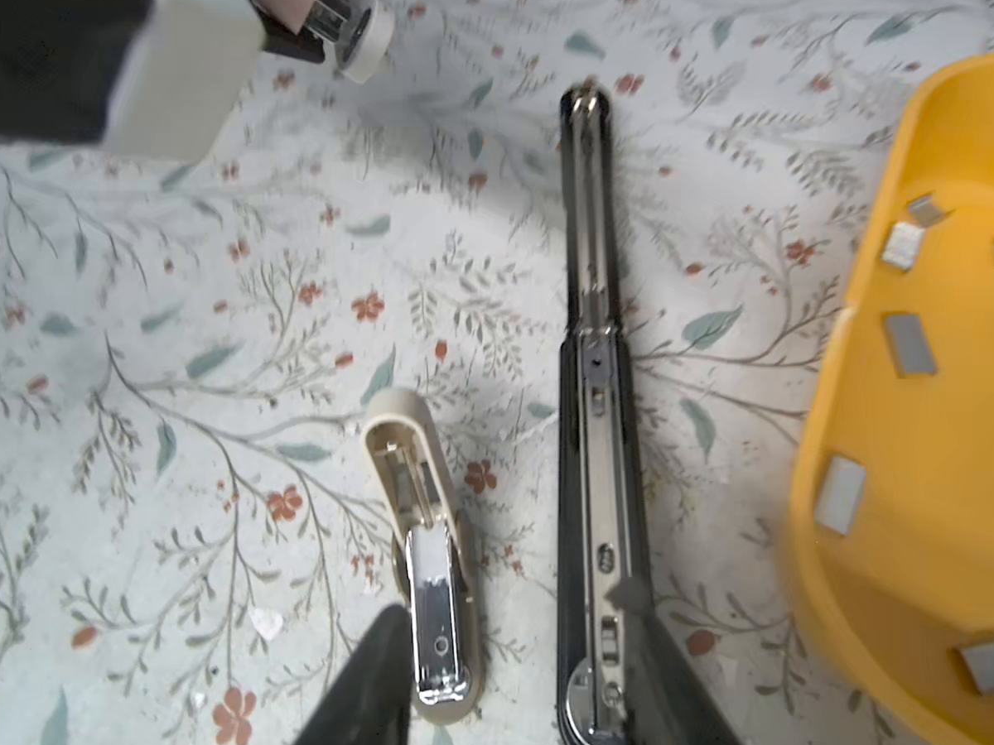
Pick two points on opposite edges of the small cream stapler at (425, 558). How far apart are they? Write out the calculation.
True span ≈ 11.2 cm
Opposite edges: (391, 389), (457, 718)
Span in pixels = √((457 - 391)² + (718 - 389)²) = 336 px
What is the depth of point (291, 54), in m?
0.19
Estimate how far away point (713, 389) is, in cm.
24.6
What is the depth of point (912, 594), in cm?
19.7
